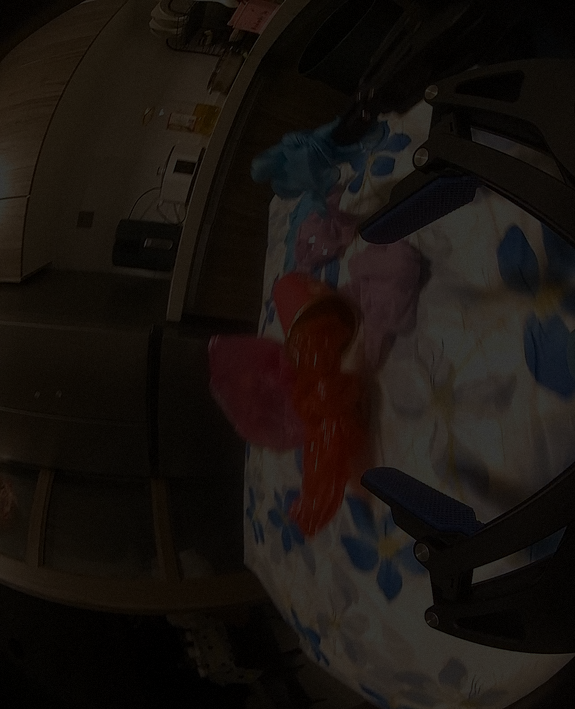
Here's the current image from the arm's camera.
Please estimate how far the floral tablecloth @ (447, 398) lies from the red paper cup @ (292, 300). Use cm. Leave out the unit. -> 14.3
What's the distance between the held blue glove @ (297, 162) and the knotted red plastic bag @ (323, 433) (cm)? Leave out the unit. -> 19.3
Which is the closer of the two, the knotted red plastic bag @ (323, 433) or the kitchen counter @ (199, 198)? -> knotted red plastic bag
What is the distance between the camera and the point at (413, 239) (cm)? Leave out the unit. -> 17.8
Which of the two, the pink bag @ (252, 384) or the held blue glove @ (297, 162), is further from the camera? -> pink bag
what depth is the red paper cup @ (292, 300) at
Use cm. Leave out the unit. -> 22.7
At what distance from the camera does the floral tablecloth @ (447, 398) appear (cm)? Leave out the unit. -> 14.7
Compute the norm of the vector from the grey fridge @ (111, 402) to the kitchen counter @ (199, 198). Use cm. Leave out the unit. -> 71.8
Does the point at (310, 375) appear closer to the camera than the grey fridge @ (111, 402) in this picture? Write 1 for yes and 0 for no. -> 1
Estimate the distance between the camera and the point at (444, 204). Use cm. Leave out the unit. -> 7.0
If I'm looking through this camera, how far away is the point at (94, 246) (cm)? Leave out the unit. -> 103.7
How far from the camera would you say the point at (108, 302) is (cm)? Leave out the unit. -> 82.6
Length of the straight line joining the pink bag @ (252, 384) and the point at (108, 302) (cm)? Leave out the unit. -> 87.3
